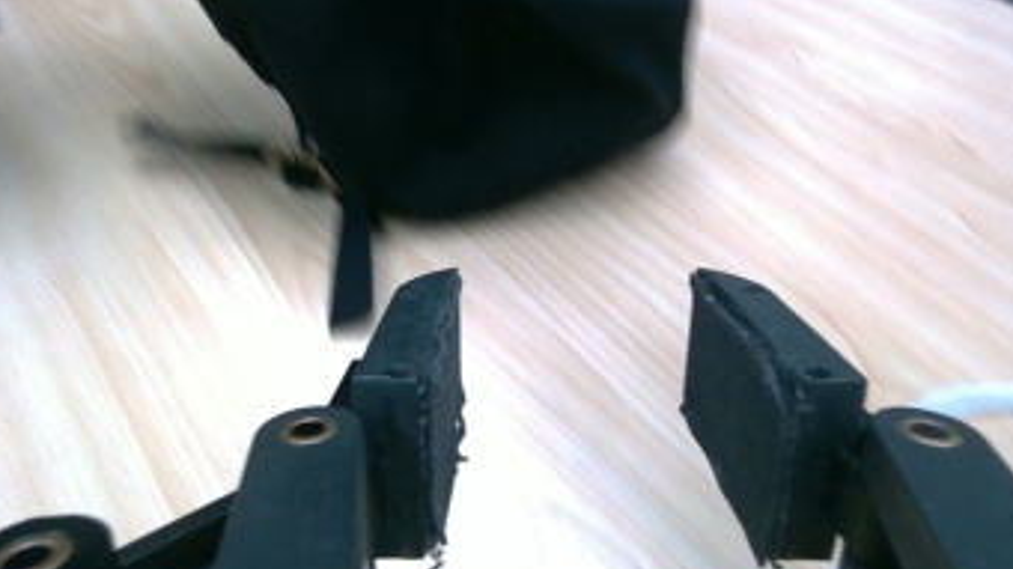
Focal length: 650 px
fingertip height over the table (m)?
0.093m
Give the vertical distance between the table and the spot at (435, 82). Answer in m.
0.052m
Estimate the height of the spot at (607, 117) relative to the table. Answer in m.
0.029m
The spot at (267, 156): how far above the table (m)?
0.000m
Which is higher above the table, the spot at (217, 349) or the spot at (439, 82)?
the spot at (439, 82)
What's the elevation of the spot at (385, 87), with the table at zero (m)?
0.054m
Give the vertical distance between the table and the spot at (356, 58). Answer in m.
0.065m
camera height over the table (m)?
0.181m
